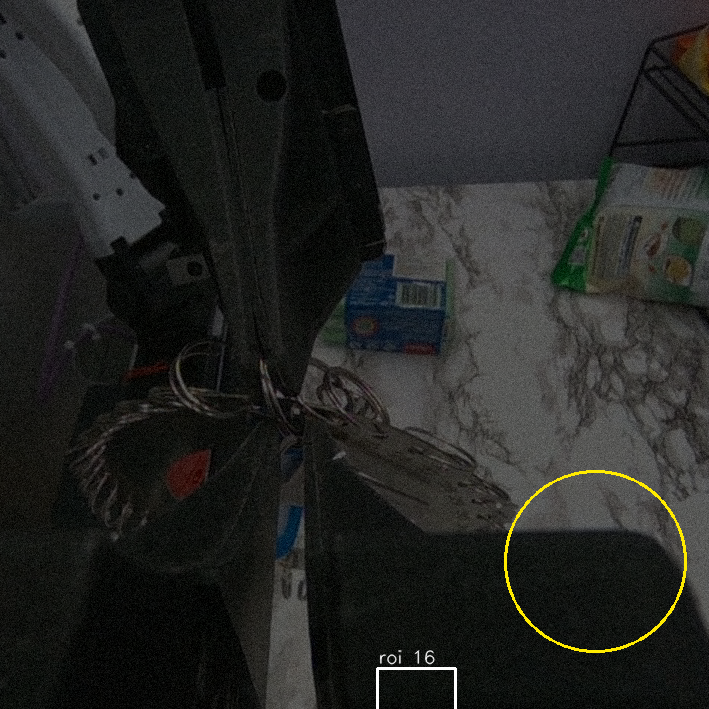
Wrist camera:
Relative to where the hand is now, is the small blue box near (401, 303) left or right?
right
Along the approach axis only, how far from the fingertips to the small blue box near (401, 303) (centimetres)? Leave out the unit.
29.1
